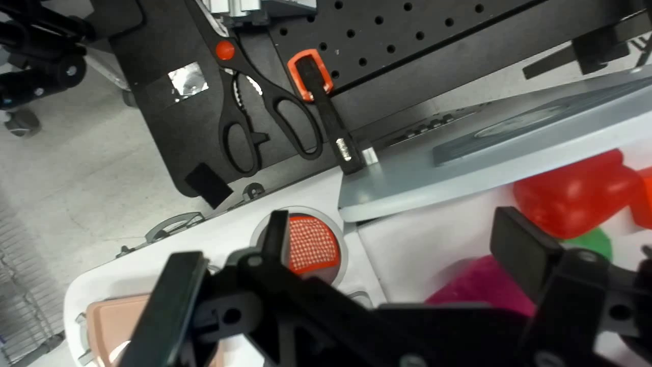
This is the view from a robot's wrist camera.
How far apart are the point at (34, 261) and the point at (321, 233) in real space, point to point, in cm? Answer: 106.1
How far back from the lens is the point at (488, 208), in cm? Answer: 20.3
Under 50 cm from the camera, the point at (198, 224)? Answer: No.
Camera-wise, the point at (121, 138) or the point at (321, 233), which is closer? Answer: point at (321, 233)
